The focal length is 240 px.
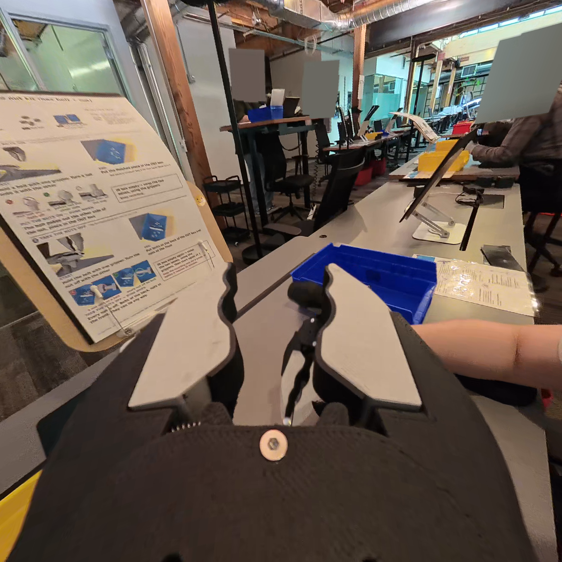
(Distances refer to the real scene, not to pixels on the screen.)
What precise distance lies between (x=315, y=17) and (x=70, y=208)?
592.5 centimetres

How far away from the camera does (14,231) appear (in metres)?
0.34

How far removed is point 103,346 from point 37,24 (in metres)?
4.51

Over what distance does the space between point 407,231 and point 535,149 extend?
1.39m

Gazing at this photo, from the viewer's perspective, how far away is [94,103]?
0.46 m

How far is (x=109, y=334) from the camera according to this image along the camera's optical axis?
0.40 metres

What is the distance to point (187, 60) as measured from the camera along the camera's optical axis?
4.19m

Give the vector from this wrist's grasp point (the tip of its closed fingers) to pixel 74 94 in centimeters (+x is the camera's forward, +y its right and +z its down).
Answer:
(30.0, -38.9, -34.3)

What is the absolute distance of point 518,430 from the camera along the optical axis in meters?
0.35

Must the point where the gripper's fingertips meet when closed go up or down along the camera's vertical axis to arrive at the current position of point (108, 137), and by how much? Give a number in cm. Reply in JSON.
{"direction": "up", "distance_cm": 25.7}

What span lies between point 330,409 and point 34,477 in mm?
411

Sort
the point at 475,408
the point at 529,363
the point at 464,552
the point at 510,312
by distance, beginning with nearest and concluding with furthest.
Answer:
the point at 464,552, the point at 475,408, the point at 529,363, the point at 510,312

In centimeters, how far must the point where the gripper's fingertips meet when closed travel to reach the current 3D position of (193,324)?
7.1

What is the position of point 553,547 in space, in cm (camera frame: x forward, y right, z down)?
(25.3, 29.2, 28.6)

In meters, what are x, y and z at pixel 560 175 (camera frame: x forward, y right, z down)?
(1.486, 1.759, -0.667)

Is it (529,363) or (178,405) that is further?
(529,363)

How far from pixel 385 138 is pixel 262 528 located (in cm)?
559.2

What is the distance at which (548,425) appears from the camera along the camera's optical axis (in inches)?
16.98

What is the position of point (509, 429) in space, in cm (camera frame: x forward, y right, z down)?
(34.8, 33.7, 21.9)

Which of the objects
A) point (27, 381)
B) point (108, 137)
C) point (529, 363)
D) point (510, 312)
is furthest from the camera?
point (27, 381)

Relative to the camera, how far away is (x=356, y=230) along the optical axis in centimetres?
111.1

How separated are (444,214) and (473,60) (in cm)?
676.7

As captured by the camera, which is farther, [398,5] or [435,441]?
[398,5]

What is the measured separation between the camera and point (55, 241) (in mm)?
364

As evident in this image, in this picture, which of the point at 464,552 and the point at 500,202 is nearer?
the point at 464,552

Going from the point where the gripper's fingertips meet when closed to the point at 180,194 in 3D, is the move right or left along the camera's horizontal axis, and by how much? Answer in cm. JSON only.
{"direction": "left", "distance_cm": 21.0}

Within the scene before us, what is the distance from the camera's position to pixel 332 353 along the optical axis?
0.245ft
